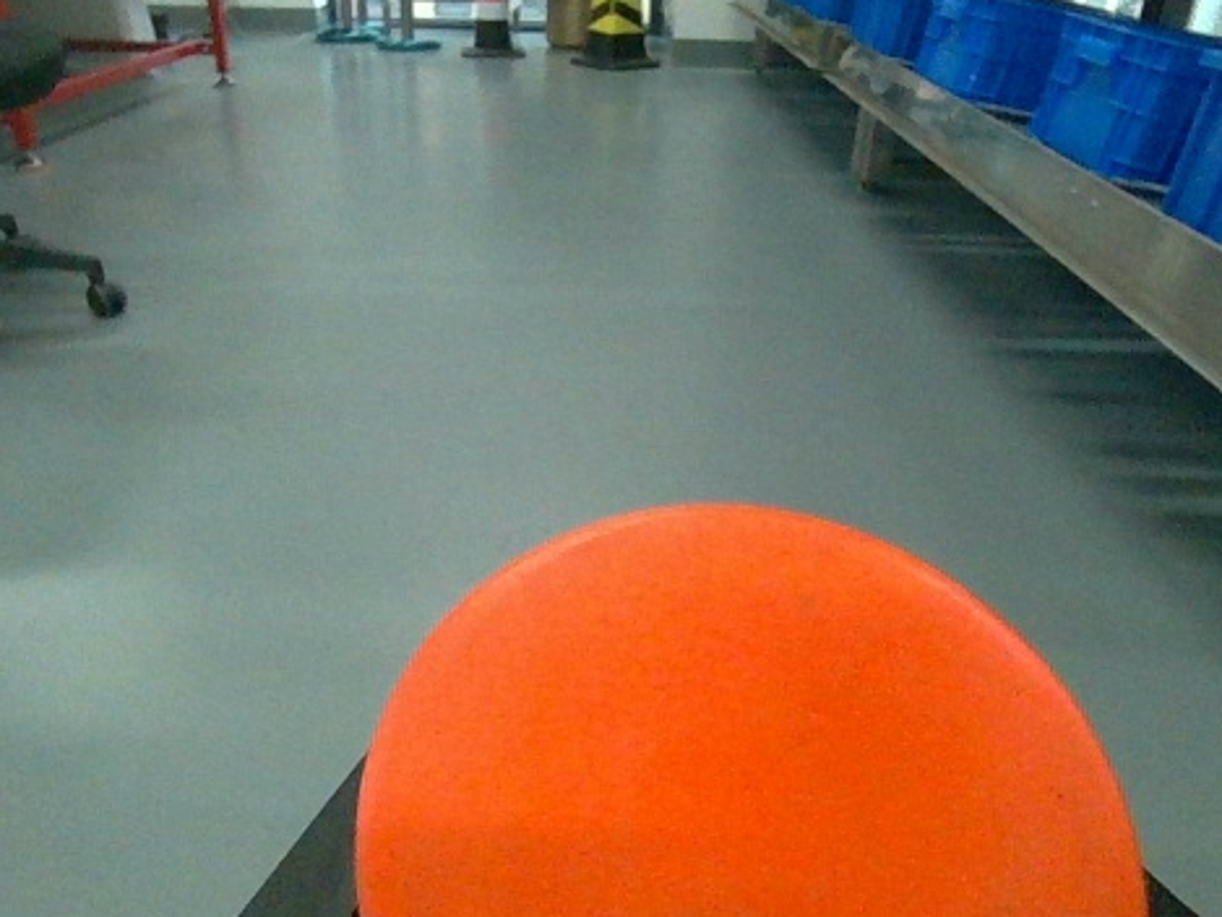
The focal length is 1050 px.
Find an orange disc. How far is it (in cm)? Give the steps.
Position in the image: (754, 819)
Endpoints: (358, 812), (1129, 812)
Span in pixels = 1129 − 358 = 771 px
True span ≈ 4.7 cm
Distance from the camera = focal length × true span ÷ span in pixels = 1050 × 4.7 ÷ 771 = 6.4 cm
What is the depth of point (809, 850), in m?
0.063
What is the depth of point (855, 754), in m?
0.064
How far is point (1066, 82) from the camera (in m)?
1.359
